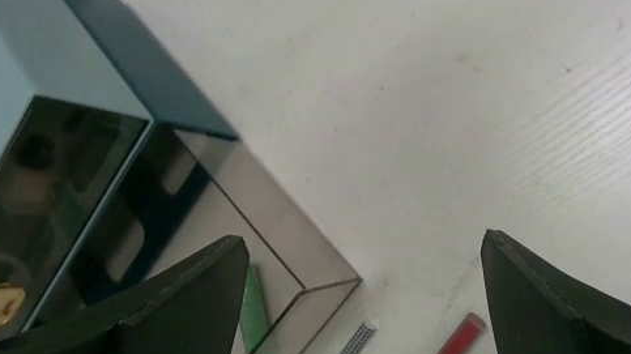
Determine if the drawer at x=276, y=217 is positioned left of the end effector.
yes
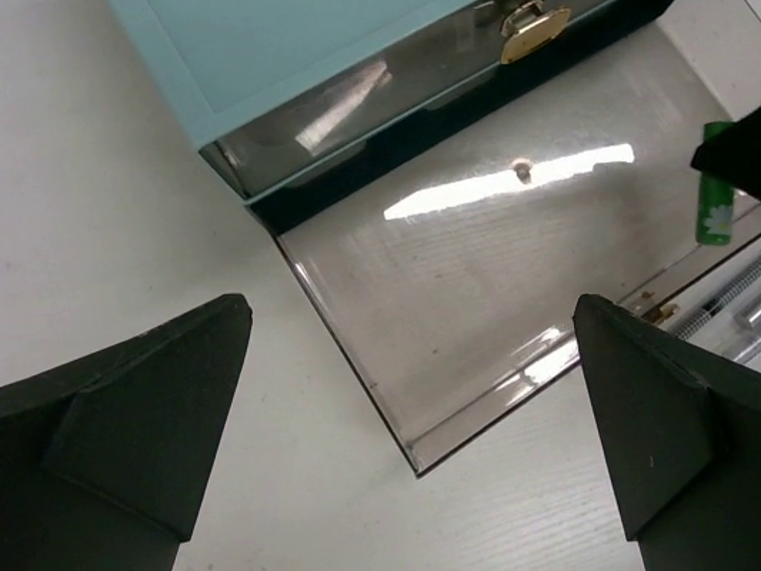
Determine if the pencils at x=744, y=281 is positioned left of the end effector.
no
